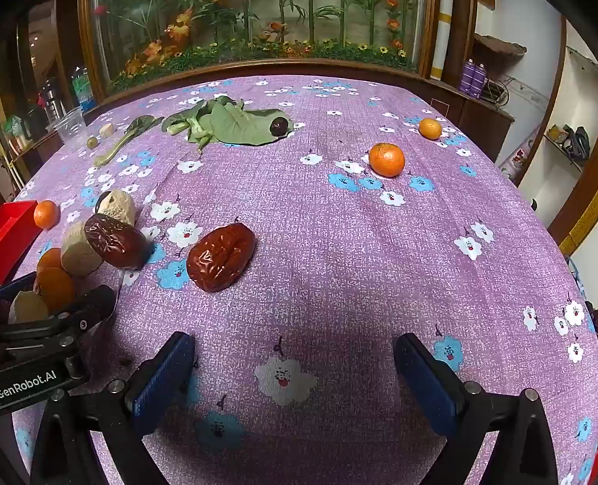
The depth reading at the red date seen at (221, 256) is twelve centimetres.
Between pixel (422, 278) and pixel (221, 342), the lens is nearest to pixel (221, 342).
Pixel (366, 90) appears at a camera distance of forty-two centimetres.
